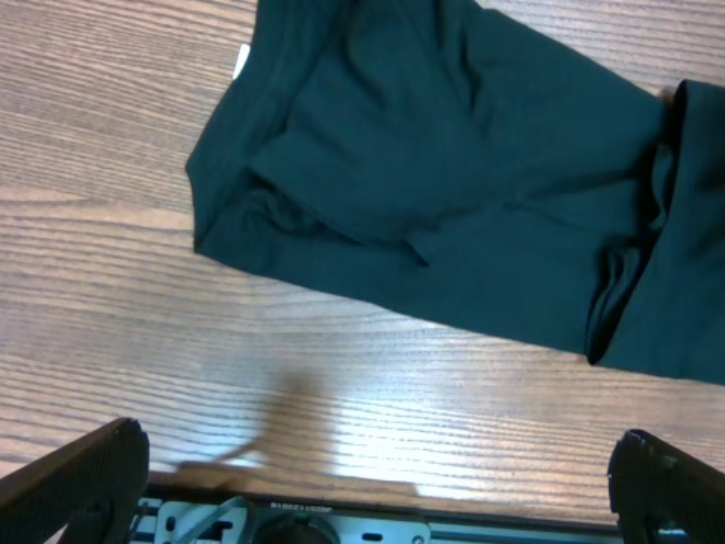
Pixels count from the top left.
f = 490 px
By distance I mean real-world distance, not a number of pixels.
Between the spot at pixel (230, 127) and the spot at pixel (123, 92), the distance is 0.077 m.
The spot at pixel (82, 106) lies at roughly 0.347 m from the camera.
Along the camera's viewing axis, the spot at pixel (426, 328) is 0.386 m out.
